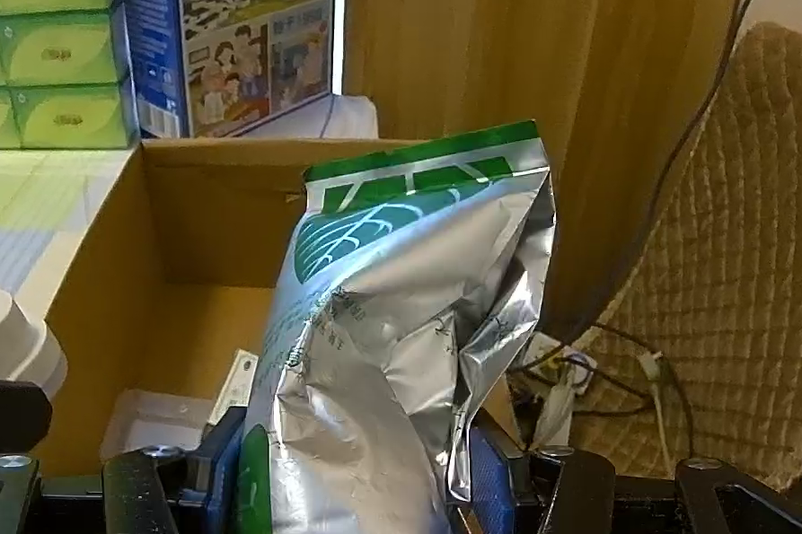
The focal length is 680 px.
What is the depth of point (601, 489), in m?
0.082
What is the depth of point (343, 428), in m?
0.112
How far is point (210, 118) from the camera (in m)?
0.672
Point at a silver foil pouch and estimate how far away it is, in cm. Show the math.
Location: (414, 268)
Edges: (265, 332), (492, 385)
Size in pixels = √((492 − 265)² + (385 − 332)²) = 233 px
Real size ≈ 4.6 cm
Depth = focal length × real size ÷ size in pixels = 680 × 4.6 ÷ 233 = 13.4 cm
